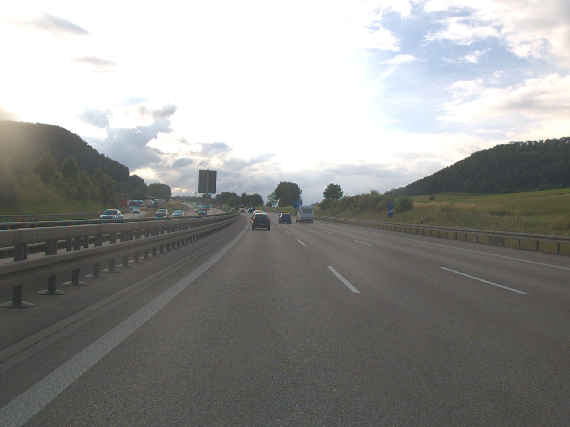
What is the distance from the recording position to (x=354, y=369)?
580 cm

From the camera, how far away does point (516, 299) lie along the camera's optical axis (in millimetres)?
10811

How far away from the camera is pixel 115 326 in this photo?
25.8 ft

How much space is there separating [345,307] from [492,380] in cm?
422

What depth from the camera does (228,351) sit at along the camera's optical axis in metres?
6.61

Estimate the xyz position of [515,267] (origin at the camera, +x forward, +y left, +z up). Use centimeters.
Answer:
(1743, -685, -153)

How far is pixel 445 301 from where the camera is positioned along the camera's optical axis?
1042 centimetres

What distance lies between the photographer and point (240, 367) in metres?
5.83

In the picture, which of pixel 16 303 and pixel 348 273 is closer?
pixel 16 303

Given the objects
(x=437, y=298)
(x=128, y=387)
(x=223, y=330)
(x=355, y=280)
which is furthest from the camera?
(x=355, y=280)

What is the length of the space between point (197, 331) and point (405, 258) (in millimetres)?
13839

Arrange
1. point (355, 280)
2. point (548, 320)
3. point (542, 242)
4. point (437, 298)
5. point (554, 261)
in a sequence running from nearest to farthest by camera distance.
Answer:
point (548, 320)
point (437, 298)
point (355, 280)
point (554, 261)
point (542, 242)

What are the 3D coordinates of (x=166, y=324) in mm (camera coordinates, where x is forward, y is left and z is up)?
(8005, 1612, -1431)

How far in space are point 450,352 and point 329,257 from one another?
1397 cm

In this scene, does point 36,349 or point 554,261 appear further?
point 554,261

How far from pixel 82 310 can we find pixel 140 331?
1815 millimetres

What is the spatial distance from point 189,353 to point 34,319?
2.94 meters

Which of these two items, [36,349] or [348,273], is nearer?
[36,349]

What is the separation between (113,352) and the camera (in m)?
6.39

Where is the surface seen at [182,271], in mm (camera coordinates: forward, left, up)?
(15012, 2610, -1419)

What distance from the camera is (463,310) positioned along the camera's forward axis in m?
9.46

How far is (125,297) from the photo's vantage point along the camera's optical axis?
10.4 m

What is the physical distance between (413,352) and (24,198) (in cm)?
7302
